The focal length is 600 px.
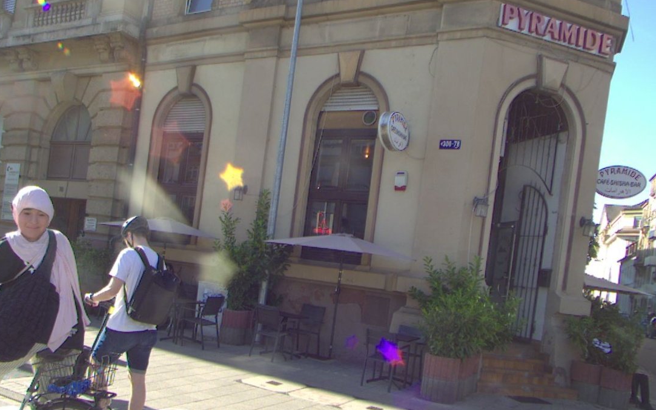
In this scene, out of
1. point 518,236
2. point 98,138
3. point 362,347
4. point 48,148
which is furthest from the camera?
point 48,148

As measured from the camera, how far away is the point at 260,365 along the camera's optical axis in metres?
9.21

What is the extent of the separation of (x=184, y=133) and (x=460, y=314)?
7804 millimetres

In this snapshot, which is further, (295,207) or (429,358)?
(295,207)

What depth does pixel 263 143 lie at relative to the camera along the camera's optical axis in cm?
1209

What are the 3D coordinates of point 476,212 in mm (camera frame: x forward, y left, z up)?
(10035, -2414, -132)

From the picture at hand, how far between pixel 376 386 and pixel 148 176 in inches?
299

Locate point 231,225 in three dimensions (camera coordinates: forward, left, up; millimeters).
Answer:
(11645, 1905, -383)

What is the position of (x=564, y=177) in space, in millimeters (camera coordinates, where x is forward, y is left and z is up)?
(10931, -4120, 433)

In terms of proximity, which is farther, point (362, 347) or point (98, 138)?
point (98, 138)

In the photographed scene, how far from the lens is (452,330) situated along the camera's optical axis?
8251 millimetres

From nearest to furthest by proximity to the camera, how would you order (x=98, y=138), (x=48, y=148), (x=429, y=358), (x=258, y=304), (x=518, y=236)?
(x=429, y=358) → (x=258, y=304) → (x=518, y=236) → (x=98, y=138) → (x=48, y=148)

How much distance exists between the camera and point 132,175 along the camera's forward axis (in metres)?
13.8

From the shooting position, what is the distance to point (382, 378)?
9.08 meters

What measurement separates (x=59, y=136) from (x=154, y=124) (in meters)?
4.06

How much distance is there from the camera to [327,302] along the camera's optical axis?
36.1ft

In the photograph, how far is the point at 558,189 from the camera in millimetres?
11013

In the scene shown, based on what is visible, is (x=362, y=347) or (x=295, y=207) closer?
(x=362, y=347)

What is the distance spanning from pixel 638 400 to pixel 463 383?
4.15 m

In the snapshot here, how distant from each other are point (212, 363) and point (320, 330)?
8.65ft

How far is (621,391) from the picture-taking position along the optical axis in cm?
976

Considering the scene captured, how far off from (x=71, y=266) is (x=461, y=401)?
21.2 feet

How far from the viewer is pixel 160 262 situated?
190 inches
